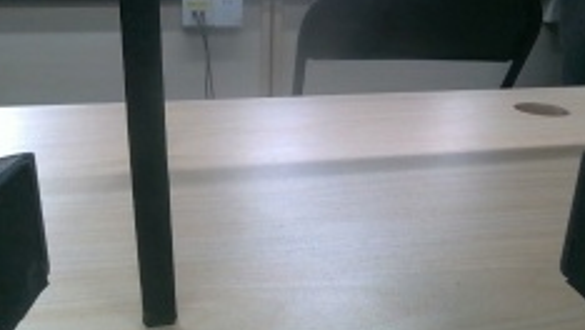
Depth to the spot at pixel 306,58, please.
101.1 cm

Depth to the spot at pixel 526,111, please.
52.9 cm

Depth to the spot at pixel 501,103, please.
55.4 cm

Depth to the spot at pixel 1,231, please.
7.3 cm

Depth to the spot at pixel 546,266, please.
26.7 cm

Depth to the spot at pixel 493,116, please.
50.7 cm

